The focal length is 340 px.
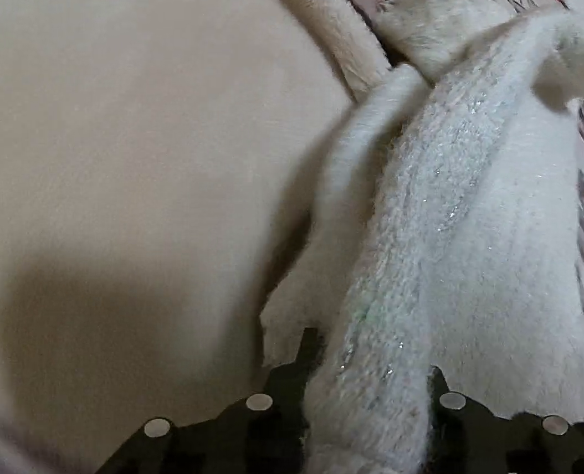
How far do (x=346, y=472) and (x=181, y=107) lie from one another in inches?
6.29

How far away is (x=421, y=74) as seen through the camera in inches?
7.16

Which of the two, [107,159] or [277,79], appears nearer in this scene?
[107,159]

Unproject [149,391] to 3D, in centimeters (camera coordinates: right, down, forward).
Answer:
(-6.1, 6.1, 12.2)

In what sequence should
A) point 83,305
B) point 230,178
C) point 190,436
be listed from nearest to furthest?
1. point 190,436
2. point 83,305
3. point 230,178

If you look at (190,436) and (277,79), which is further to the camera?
(277,79)

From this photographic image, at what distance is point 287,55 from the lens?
17.9cm

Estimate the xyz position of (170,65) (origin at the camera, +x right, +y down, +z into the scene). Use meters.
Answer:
(-0.067, -0.088, 0.155)

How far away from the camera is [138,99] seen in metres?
0.146

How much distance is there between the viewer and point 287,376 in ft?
0.284

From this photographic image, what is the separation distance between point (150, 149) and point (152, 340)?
3.23 inches

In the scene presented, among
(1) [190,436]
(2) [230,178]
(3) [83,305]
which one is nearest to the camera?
(1) [190,436]

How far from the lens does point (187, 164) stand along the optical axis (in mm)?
148

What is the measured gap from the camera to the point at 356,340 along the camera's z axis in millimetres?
82

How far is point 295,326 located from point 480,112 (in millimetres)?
116

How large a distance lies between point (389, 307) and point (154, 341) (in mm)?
96

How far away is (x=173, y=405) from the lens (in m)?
0.124

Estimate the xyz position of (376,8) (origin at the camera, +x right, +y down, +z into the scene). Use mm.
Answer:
(58, -182, 220)

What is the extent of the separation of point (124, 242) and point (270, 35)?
0.462 ft

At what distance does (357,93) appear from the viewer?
185mm

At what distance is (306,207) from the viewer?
162 millimetres

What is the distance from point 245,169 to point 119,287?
0.253 ft

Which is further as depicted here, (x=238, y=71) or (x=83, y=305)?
(x=238, y=71)
